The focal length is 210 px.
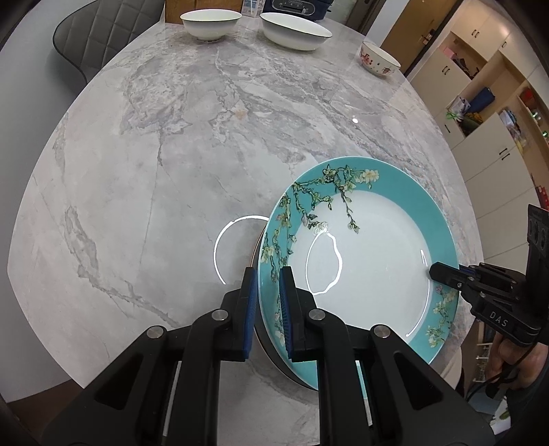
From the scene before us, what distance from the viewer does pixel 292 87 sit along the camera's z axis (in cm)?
30.3

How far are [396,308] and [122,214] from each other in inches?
11.13

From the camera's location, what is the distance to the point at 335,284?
0.158m

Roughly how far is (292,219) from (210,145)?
0.137 meters

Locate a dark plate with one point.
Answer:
[266, 347]

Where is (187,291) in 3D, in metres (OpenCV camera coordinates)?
(-0.071, 0.062, 0.167)

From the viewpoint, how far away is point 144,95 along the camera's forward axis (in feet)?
0.780

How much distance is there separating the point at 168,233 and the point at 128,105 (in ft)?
0.701

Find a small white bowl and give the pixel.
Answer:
(210, 22)

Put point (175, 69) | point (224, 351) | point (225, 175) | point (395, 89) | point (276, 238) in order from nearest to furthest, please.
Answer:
point (224, 351) < point (276, 238) < point (225, 175) < point (175, 69) < point (395, 89)

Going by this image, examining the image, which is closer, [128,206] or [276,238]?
[276,238]

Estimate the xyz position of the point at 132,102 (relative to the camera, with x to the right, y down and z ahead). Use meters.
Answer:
(-0.200, -0.171, 0.229)

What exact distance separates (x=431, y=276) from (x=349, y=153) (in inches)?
7.53

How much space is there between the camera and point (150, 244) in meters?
0.173

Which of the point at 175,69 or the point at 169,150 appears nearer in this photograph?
the point at 169,150

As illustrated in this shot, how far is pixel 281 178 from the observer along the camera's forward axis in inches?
9.04

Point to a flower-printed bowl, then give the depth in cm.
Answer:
(379, 59), 37.4 cm

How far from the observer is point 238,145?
0.766 ft

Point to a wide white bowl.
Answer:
(294, 31)

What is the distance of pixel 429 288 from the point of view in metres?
0.175

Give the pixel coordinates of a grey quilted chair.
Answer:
(102,31)

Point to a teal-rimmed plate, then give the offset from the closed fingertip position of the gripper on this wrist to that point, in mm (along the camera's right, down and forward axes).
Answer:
(371, 274), offset (90, 14, 39)

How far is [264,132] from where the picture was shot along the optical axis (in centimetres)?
25.0
